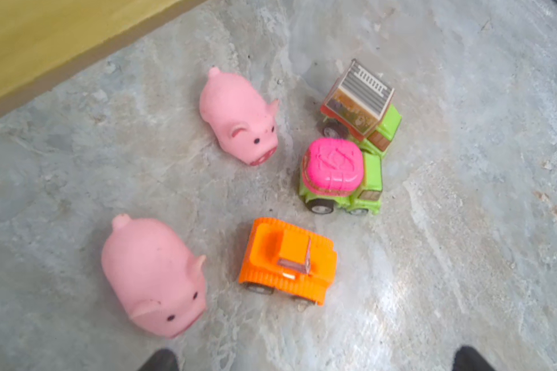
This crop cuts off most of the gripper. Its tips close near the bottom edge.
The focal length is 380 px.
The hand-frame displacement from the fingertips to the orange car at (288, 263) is 10 mm to the left, 27 mm down and 64 mm forward.
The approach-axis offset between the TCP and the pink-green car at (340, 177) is 99 mm.
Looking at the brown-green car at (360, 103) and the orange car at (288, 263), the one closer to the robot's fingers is the orange car.
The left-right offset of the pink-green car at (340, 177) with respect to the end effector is 14 mm to the right.
